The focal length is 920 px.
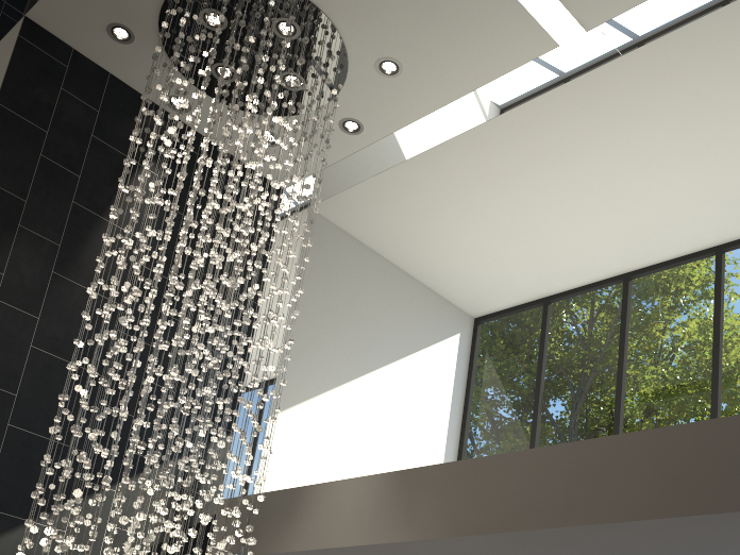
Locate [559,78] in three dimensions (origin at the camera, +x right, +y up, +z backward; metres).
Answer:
(1.28, 1.30, -6.52)

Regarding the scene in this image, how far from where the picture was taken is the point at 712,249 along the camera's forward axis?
7.87 meters

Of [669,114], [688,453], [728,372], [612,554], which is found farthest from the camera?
[728,372]

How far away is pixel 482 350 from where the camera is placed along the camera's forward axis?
30.6ft

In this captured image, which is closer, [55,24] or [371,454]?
[55,24]

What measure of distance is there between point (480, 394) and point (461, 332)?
704 mm

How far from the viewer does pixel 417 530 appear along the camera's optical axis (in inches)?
220

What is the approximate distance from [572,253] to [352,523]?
137 inches

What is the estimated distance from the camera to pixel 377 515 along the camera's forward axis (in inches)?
233

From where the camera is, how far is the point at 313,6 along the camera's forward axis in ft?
20.8

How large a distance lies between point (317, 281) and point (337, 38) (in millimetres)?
2266

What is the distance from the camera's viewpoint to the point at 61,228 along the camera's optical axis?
6.53m

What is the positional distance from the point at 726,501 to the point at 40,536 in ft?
13.6

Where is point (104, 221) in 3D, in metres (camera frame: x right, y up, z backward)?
(-1.89, 0.37, -6.79)

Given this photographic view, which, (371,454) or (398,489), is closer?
(398,489)

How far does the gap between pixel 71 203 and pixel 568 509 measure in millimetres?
4023

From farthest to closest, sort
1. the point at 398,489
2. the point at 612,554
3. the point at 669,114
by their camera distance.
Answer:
the point at 669,114 → the point at 398,489 → the point at 612,554

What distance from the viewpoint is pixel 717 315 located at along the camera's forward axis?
7517mm

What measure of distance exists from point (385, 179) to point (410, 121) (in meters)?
0.76

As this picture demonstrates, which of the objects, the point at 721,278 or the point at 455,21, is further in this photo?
the point at 721,278

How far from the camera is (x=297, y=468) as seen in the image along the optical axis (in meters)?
7.38

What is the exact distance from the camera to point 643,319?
806cm

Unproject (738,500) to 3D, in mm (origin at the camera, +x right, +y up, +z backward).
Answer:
(1749, -1042, -4201)
